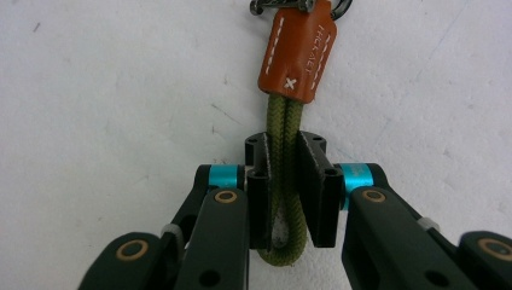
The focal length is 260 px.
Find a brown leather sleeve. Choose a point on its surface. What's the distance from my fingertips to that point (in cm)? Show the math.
Where the fingertips would meet: at (276, 164), depth ≈ 11.2 cm
Brown leather sleeve: at (303, 35), depth ≈ 9.3 cm
Forward = object depth - fingertip depth = 9.3 - 11.2 = -1.9 cm
Right of the fingertips ≈ 0.8 cm
Down from the fingertips ≈ -4.8 cm
Distance = sqrt(forward^2 + right^2 + down^2) = sqrt((-1.9)^2 + 0.8^2 + (-4.8)^2) = 5.2 cm
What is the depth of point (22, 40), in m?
0.113
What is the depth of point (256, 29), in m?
0.107
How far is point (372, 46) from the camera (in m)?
0.105
